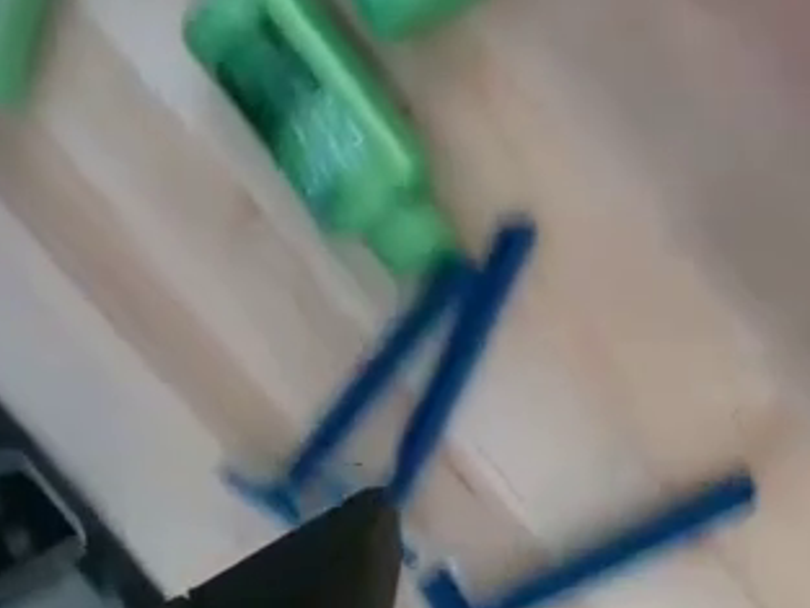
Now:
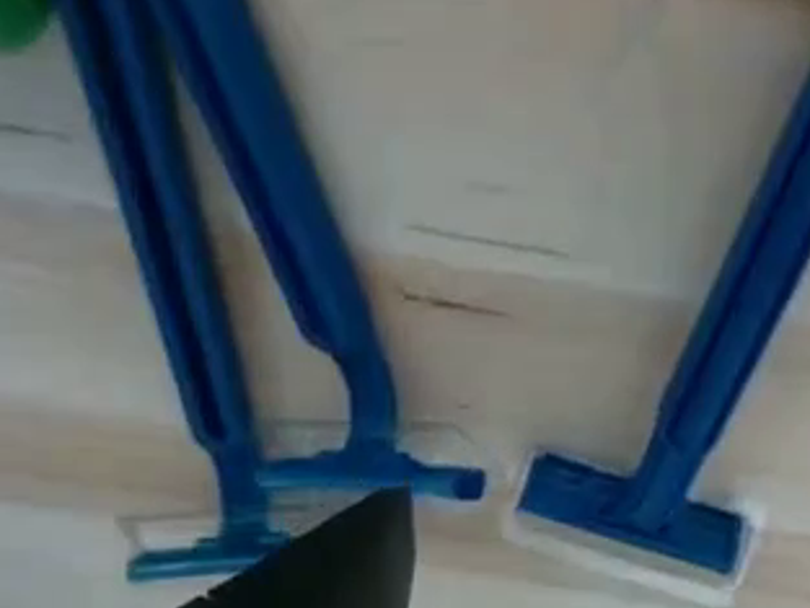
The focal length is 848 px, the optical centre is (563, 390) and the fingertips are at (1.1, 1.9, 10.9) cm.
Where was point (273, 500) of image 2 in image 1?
[308, 488]
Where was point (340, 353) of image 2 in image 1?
[403, 467]
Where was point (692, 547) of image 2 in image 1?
out of view
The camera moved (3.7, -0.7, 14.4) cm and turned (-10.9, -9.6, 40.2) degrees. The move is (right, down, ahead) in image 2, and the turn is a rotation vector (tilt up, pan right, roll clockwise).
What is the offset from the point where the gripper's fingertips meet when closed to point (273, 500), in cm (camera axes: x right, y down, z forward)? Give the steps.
In image 1: (308, 488)
Lens distortion: small
Corrected for the turn = (308, 488) rotated by (10.9, 9.6, -40.2) degrees = (513, 426)
Shift in x = 513 − 273 = 240 px
Pixels from centre = 513 − 563 = -50 px
Depth = (focal length × move right − pixels from centre × move ahead) ÷ shift = (848 × 3.7 − (-50) × 14.4) ÷ 240 = (3137.6 − (-720)) ÷ 240 = 3857.6 ÷ 240 = 16.1 cm
Right of the camera = (x − centre x) × depth ÷ focal length = (273 − 563) × 16.1 ÷ 848 = -5.5 cm
Down from the camera = (y − centre y) × depth ÷ focal length = (500 − 390) × 16.1 ÷ 848 = 2.1 cm
Offset = (right, down, depth) − fingertips = (-5.5, 2.1, 16.1) − (1.1, 1.9, 10.9) = (-6.6, 0.2, 5.2) cm
Would the fingertips close on that exact spot? no
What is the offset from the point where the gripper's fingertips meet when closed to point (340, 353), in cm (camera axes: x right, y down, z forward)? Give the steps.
In image 1: (403, 467)
Lens distortion: small
Corrected for the turn = (403, 467) rotated by (10.9, 9.6, -40.2) degrees = (568, 354)
Shift in x = 568 − 340 = 228 px
Pixels from centre = 568 − 563 = 5 px
Depth = (focal length × move right − pixels from centre × move ahead) ÷ shift = (848 × 3.7 − 5 × 14.4) ÷ 228 = (3137.6 − 72) ÷ 228 = 3065.6 ÷ 228 = 13.4 cm
Right of the camera = (x − centre x) × depth ÷ focal length = (340 − 563) × 13.4 ÷ 848 = -3.5 cm
Down from the camera = (y − centre y) × depth ÷ focal length = (353 − 390) × 13.4 ÷ 848 = -0.6 cm
Offset = (right, down, depth) − fingertips = (-3.5, -0.6, 13.4) − (1.1, 1.9, 10.9) = (-4.6, -2.5, 2.5) cm
Would the fingertips close on that exact spot? no
